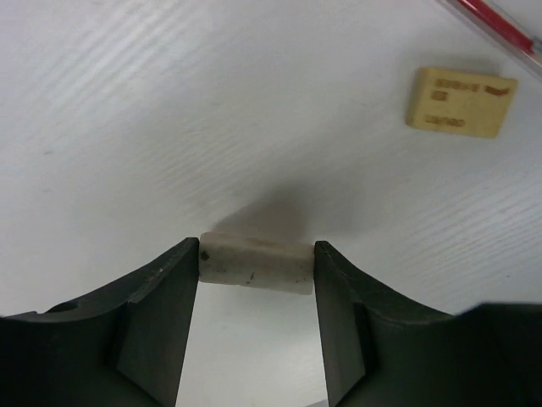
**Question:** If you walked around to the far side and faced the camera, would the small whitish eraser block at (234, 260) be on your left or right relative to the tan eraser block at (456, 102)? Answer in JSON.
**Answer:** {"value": "right"}

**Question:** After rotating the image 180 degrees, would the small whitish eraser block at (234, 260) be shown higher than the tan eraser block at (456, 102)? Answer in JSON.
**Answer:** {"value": "yes"}

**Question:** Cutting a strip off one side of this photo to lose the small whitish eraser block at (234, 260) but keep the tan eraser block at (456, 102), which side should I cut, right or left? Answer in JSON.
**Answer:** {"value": "left"}

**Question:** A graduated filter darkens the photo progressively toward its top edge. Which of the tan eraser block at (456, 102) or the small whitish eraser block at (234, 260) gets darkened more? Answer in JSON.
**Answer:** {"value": "the tan eraser block"}

